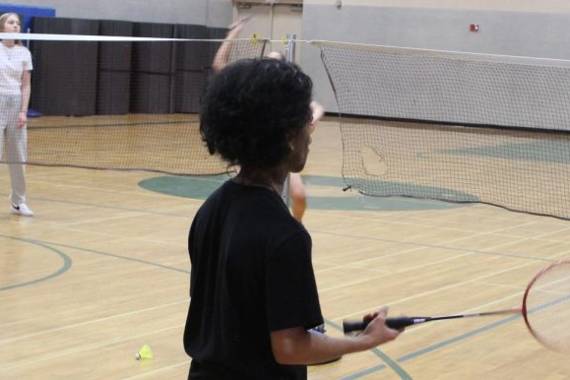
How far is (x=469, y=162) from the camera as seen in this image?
19626 mm

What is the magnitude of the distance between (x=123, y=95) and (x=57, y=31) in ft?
7.79

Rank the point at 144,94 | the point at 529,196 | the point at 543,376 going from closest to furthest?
the point at 543,376
the point at 529,196
the point at 144,94

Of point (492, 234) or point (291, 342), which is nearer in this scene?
point (291, 342)

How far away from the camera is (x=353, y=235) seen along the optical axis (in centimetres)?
1201

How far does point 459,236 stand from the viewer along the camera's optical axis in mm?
12312

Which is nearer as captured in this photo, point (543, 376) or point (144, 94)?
point (543, 376)

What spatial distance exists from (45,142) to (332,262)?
10487mm

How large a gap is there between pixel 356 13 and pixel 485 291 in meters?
19.6

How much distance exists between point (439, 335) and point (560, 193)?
8.33 m

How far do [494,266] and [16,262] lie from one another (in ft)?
13.7

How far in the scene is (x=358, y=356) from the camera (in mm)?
7486

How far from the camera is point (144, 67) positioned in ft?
84.6

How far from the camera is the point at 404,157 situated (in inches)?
811

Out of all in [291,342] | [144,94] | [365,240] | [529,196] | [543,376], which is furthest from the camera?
[144,94]

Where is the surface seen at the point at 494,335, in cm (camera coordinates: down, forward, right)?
(101, 816, 145)

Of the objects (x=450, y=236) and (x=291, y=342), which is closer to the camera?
(x=291, y=342)

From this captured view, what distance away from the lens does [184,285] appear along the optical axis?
30.3 feet

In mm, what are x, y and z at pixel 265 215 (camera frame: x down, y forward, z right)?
(61, 2877, -47)

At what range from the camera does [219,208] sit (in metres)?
2.99

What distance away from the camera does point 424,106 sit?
27231mm

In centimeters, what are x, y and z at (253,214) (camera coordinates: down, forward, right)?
(6, 288, -8)

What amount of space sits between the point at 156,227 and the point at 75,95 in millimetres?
13241
